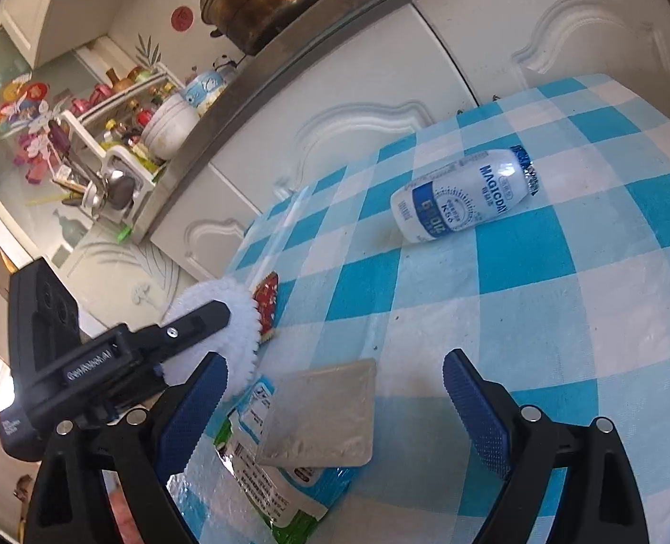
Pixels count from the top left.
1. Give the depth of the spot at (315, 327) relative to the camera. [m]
About 0.217 m
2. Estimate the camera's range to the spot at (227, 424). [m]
About 0.192 m
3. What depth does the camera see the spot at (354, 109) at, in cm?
About 34.6 cm
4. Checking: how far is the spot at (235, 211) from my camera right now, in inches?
About 21.5 in
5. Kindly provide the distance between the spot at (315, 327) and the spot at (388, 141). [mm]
About 281 mm
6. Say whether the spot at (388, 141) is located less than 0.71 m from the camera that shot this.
Yes
